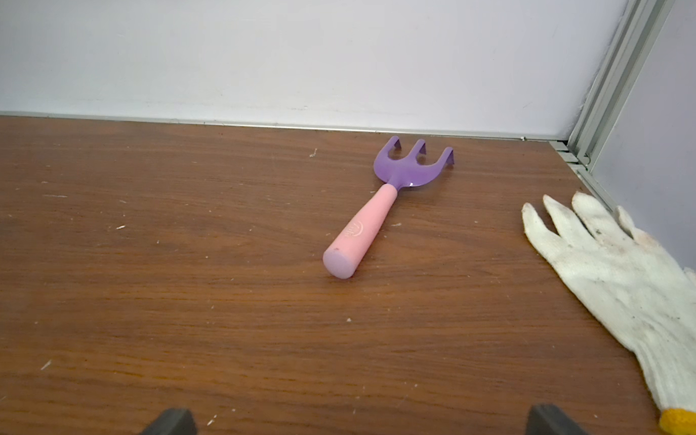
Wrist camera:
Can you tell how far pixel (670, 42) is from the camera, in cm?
About 37.8 cm.

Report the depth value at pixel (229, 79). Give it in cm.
About 46.7 cm.

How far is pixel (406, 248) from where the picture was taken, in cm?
About 30.0 cm.

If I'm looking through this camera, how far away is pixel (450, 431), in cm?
About 18.7 cm.

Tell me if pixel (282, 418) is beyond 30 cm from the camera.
No.

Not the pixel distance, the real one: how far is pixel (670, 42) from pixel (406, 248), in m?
About 0.374 m.

